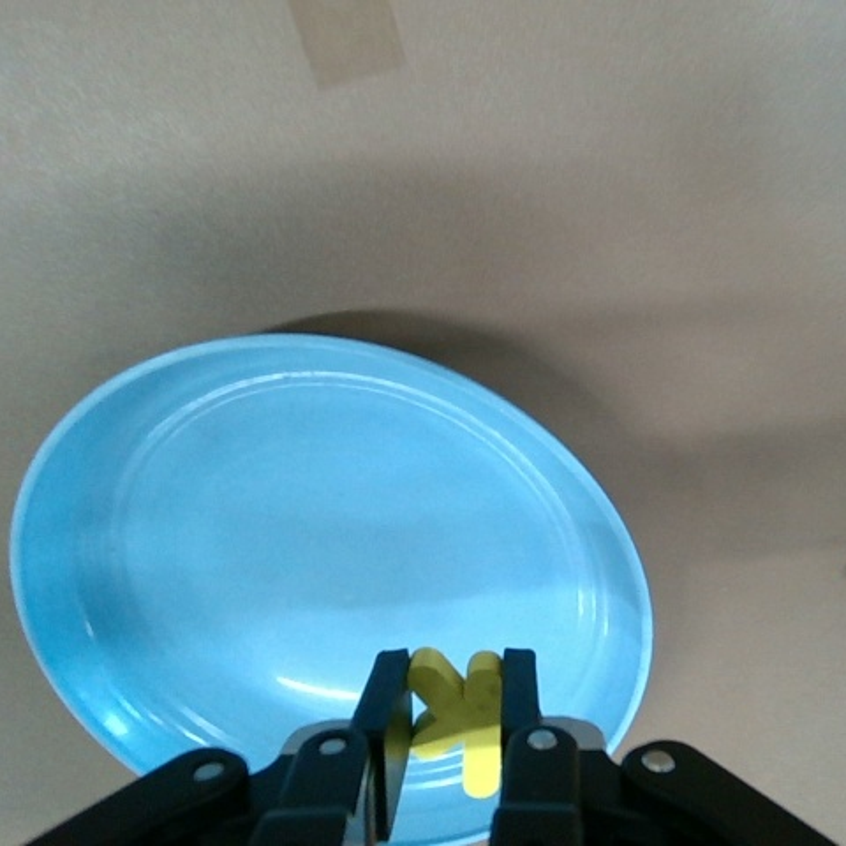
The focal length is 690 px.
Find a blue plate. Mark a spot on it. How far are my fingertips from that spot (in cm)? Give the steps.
Where the fingertips would meet: at (456, 689), depth ≈ 16.4 cm
Blue plate: at (259, 512), depth ≈ 21.7 cm
Ahead = object depth - fingertip depth = 21.7 - 16.4 = 5.3 cm
Right of the fingertips ≈ -6.6 cm
Down from the fingertips ≈ -3.6 cm
Distance = sqrt(ahead^2 + right^2 + down^2) = sqrt(5.3^2 + (-6.6)^2 + (-3.6)^2) = 9.2 cm
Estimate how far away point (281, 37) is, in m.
0.166
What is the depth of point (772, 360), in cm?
19.2
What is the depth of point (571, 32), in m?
0.162
